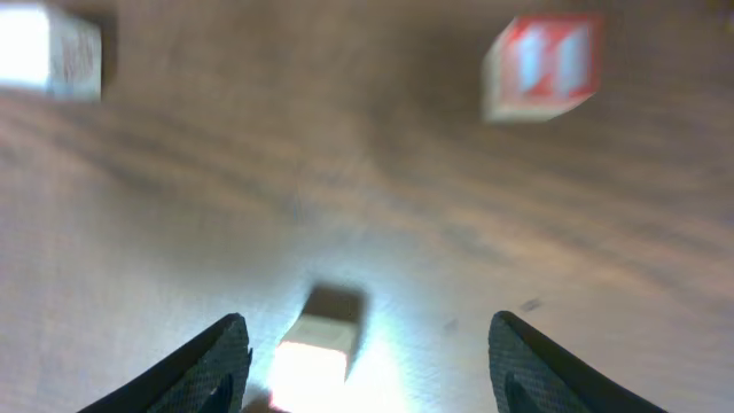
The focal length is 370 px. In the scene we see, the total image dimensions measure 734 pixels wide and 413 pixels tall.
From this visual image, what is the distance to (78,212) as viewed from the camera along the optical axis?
0.646ft

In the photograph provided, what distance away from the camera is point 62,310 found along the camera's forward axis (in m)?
0.203

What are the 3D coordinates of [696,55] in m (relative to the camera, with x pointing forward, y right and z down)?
(0.155, 0.140, -0.063)

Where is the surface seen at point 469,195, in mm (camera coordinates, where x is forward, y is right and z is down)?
(170, 49, -4)

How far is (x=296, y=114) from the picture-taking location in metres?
0.178

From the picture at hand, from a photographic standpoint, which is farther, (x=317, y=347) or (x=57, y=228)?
(x=57, y=228)

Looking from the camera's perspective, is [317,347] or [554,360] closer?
[554,360]

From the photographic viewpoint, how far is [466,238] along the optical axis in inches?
6.77

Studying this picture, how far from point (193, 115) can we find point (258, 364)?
0.130 m

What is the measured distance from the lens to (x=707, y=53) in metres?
0.154

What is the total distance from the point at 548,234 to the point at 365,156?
9.1 centimetres

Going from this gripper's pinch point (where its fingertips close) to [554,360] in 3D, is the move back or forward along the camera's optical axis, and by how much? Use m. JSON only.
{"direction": "back", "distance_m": 0.027}

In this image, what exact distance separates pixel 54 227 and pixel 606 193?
277 millimetres

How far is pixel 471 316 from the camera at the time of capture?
0.572 feet

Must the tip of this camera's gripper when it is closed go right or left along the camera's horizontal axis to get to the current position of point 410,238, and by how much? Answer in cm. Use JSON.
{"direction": "right", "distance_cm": 2.2}

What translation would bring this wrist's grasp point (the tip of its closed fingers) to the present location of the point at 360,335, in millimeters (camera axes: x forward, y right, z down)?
(87, -1, 29)

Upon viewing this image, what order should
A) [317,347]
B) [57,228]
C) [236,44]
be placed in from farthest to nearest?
[57,228] > [236,44] > [317,347]

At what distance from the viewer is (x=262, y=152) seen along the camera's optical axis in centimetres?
18.1

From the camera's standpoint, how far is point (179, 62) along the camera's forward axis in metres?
0.184

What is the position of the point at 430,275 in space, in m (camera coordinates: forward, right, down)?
(0.175, 0.032, 0.033)

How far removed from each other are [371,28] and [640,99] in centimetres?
12.2

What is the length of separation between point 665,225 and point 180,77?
236 mm

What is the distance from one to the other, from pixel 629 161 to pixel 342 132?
5.02 inches

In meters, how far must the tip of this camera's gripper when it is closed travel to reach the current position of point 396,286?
0.085

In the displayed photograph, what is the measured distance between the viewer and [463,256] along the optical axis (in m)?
0.173

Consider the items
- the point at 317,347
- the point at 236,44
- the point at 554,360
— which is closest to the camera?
the point at 554,360

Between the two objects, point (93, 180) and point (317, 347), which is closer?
point (317, 347)
